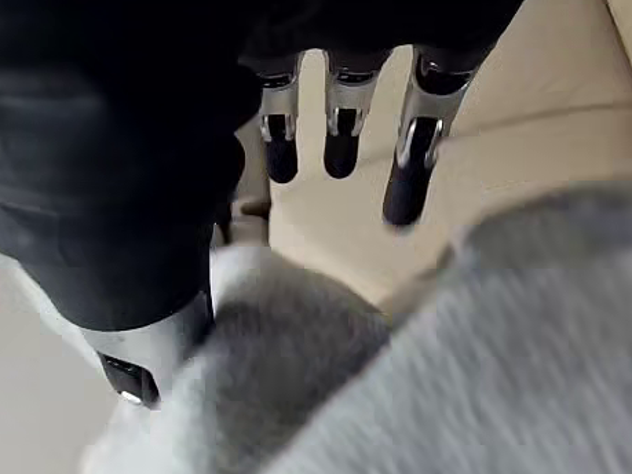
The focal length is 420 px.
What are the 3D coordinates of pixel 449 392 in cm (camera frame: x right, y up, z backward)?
(2.7, -3.2, -8.5)

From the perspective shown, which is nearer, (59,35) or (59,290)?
(59,35)

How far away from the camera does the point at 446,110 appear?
0.138 metres

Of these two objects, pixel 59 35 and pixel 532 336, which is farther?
pixel 532 336

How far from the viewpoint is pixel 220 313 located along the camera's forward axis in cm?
8.7

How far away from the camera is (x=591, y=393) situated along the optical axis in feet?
0.301

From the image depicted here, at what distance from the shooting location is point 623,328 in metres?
0.107

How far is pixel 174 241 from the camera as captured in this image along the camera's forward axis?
6.3 cm

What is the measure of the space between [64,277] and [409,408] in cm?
6.7

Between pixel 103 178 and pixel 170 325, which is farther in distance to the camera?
pixel 170 325

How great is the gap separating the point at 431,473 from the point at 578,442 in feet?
0.102

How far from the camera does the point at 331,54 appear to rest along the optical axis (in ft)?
0.386

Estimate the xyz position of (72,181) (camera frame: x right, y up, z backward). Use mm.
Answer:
(-29, 7, -48)

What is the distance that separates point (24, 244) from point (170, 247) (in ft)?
0.063

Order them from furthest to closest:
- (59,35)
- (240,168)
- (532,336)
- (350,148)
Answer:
(350,148) > (532,336) > (240,168) > (59,35)

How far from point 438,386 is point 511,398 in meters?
0.016

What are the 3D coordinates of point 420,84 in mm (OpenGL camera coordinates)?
(31, 45, -128)

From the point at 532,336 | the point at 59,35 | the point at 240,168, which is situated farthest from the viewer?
the point at 532,336

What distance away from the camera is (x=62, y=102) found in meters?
0.043

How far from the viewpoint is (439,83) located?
12.1cm

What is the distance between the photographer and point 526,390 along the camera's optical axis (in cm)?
9.0
